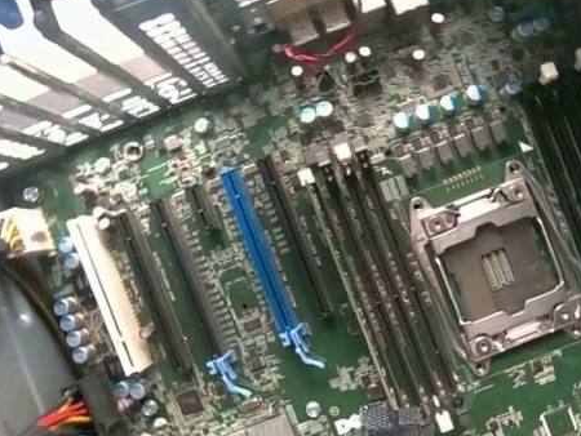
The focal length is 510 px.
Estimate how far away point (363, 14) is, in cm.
25.0
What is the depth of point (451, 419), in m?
0.27
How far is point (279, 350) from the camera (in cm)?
27.7
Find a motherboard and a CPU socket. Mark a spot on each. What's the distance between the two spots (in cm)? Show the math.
Motherboard: at (409, 223), depth ≈ 27.6 cm
CPU socket: at (495, 254), depth ≈ 27.6 cm
Offset in the image plane ≈ 4.9 cm
Depth offset = 27.6 - 27.6 = 0.0 cm
Total distance = √(offset in the image plane² + depth offset²) = √(4.9² + 0.0²) = 4.9 cm
